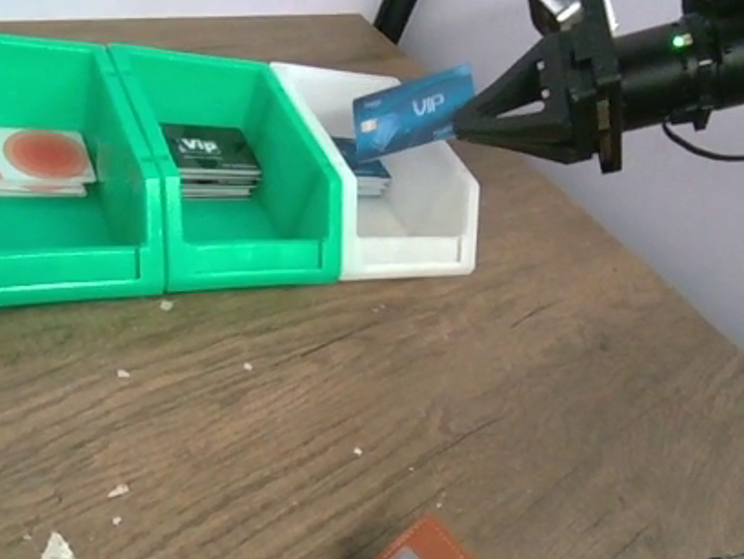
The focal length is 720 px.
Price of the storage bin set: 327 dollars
Query: How long would the blue credit card at (412, 111) be if I held it up to a ruler? In inches, please. Tell me briefly.
Result: close to 3.2 in
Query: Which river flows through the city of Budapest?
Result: The Danube
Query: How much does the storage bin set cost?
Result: The storage bin set costs 327 dollars.
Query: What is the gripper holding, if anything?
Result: The gripper is holding a blue card with VIP printed on it.
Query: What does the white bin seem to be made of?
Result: The white bin seems to be made of plastic.
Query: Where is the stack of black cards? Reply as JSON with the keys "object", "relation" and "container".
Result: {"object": "stack of black cards", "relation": "in", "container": "green bin"}
